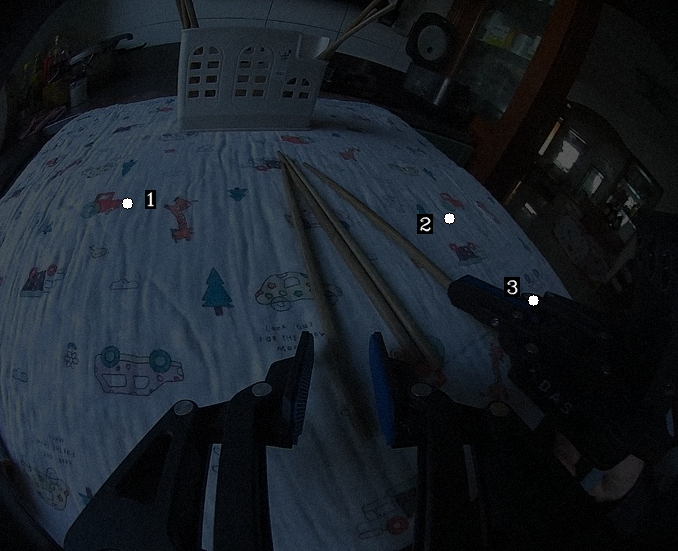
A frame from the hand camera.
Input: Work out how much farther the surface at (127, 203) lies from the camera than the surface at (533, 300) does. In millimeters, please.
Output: Around 22 millimetres, I think.
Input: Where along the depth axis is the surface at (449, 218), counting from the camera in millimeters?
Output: It's 270 millimetres away.
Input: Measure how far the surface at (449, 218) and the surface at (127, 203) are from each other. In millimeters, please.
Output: 319 millimetres or so.
